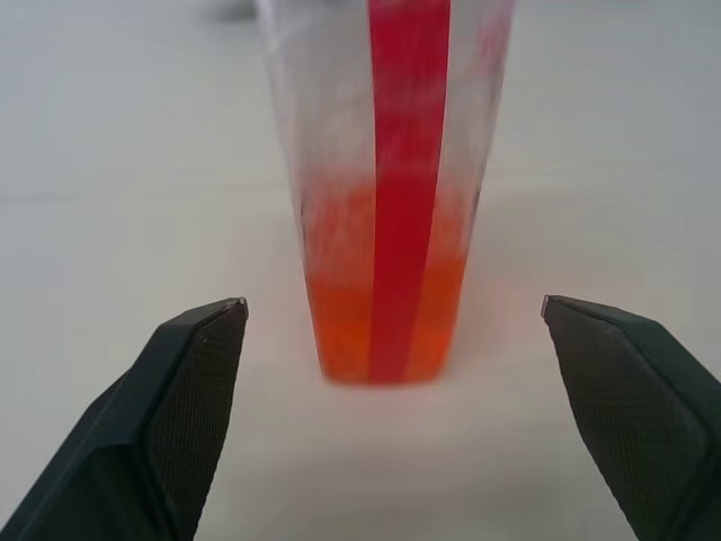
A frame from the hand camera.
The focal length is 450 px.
1. I'm wondering how far the red label strip at (404, 135) is from the drink at (383, 328). No need to be exact. Write numbers in words.
Five centimetres
2. whats closer to the camera the red label strip at (404, 135) or the drink at (383, 328)
The red label strip
3. What is the depth value of the surface at (385, 158)? No need to be exact. Write numbers in words.
Nine centimetres
4. How far from the camera would you say the surface at (446, 169) is? No need to be exact. Write numbers in words.
Nine centimetres
5. Between the surface at (446, 169) and the surface at (178, 428), how far is it? No need to be exact. Write numbers in words.
Seven centimetres
6. I need to know which of the surface at (642, 469) and the surface at (314, 251) is farther from the camera.
The surface at (314, 251)
7. Is the surface at (361, 253) more distant from the camera than 7 centimetres?
Yes
